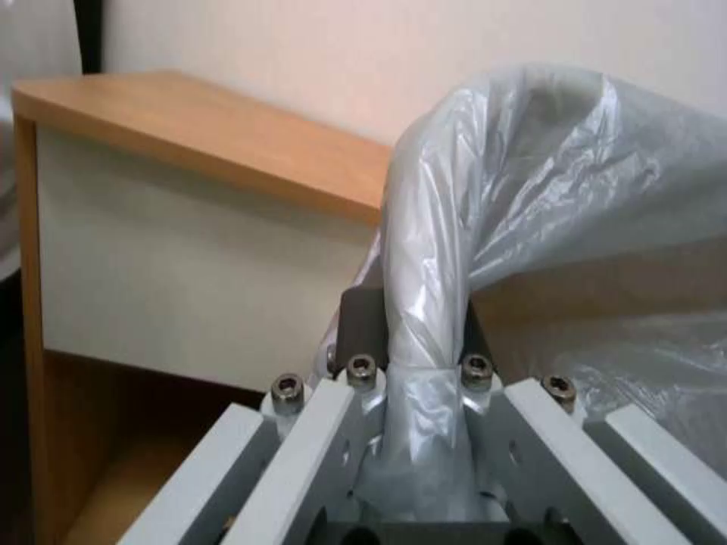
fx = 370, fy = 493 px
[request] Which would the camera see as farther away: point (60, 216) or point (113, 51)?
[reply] point (113, 51)
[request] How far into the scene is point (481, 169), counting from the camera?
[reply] 13.4 cm
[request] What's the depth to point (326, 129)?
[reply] 53.1 cm
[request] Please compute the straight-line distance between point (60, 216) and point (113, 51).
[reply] 33.4 cm
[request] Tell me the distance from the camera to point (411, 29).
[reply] 55.1 cm
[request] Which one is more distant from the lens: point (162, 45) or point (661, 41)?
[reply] point (661, 41)
